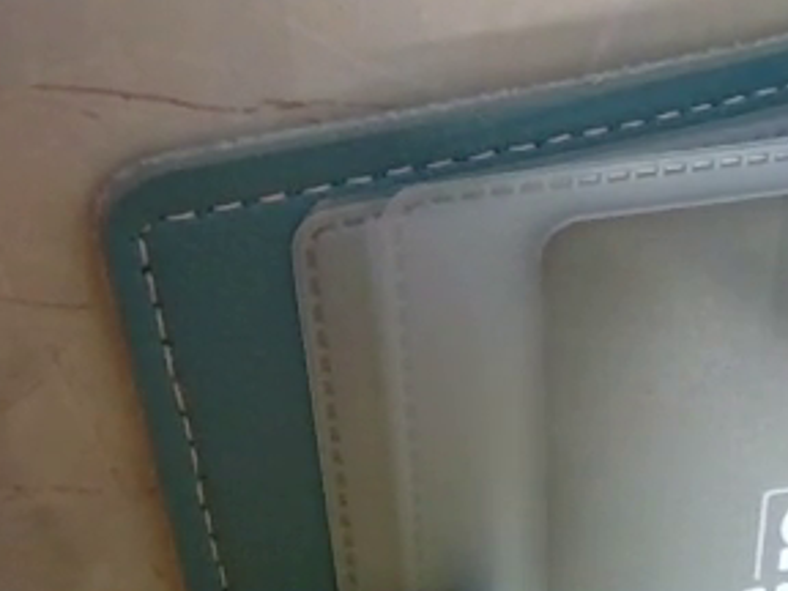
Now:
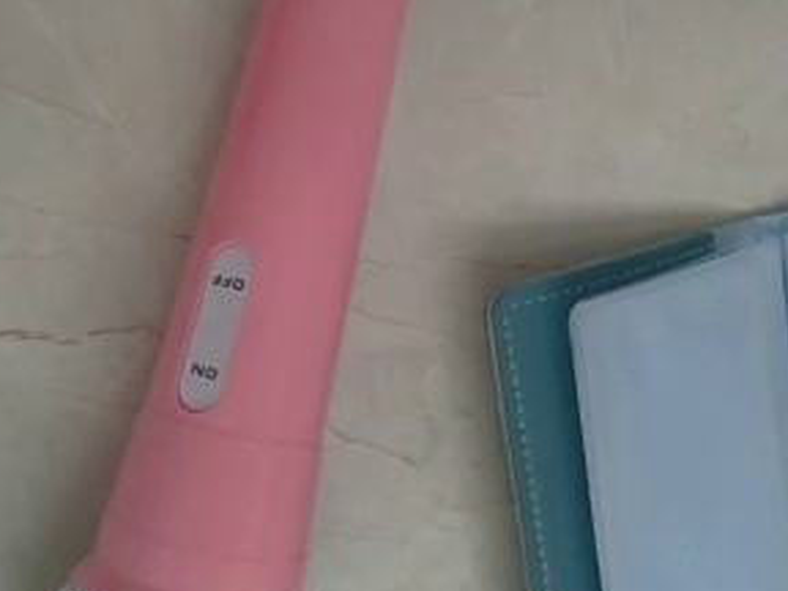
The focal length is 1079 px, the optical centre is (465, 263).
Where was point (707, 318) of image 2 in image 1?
out of view
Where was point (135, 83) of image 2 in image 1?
out of view
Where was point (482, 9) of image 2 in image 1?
out of view
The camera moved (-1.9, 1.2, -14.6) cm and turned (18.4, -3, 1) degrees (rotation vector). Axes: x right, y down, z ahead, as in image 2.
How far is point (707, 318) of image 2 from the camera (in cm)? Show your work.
Same point in image 1: out of view, so can't triangulate
Depth by eye ≈ 22.1 cm
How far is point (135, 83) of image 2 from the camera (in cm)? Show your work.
Same point in image 1: out of view, so can't triangulate
Depth by eye ≈ 18.8 cm
